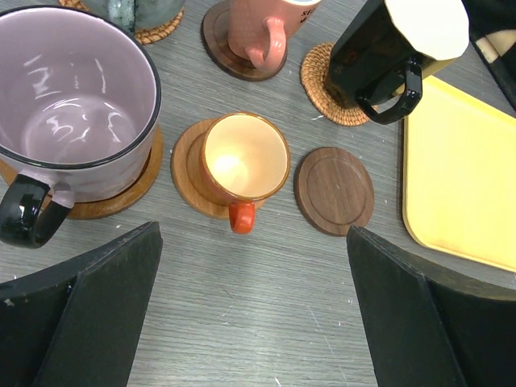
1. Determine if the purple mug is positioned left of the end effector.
yes
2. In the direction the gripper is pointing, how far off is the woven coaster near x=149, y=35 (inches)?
7.8
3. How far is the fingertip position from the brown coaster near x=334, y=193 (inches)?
6.8
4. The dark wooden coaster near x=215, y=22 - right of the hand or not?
no
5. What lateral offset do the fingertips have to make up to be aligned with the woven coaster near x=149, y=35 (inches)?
3.7 to the left
